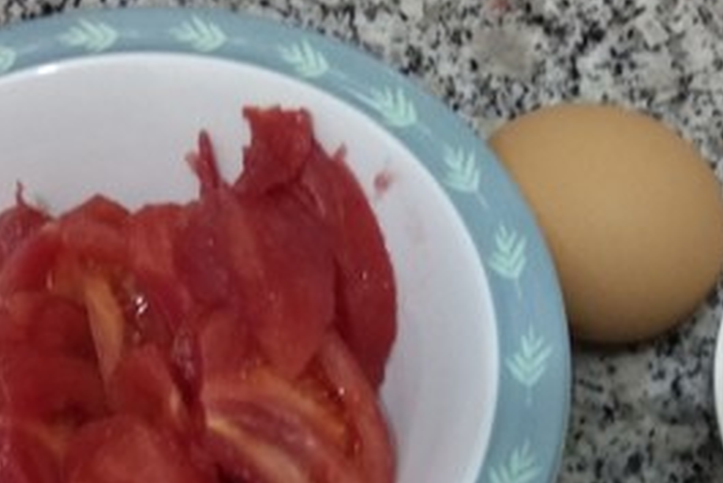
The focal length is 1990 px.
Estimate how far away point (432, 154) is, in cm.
40.0
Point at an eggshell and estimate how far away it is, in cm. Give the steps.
Position in the image: (620, 216)
Opposite edges: (549, 107), (686, 317)
Span in pixels = √((686 - 549)² + (317 - 107)²) = 251 px
True span ≈ 5.5 cm
Depth = focal length × true span / span in pixels = 1990 × 5.5 / 251 = 43.6 cm
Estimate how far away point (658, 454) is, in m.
0.447
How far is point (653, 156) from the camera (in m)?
0.440
